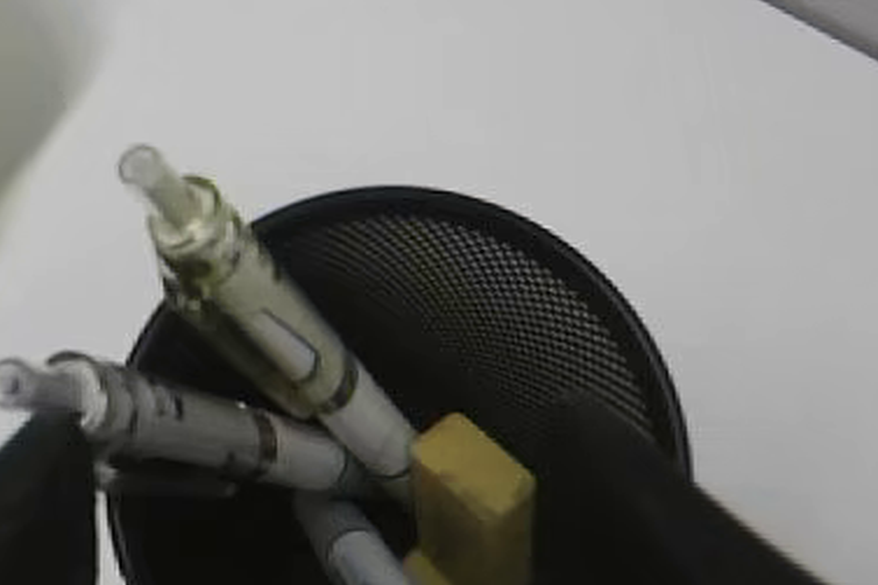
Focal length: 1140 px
need to line up on the pens at pixel (257, 318), how much each way
left 0.008 meters, up 0.000 meters
Is the pens at pixel (257, 318) beyond where the jaws end up after a 0.086 meters advance along their pointing direction?
1) No
2) Yes
1)
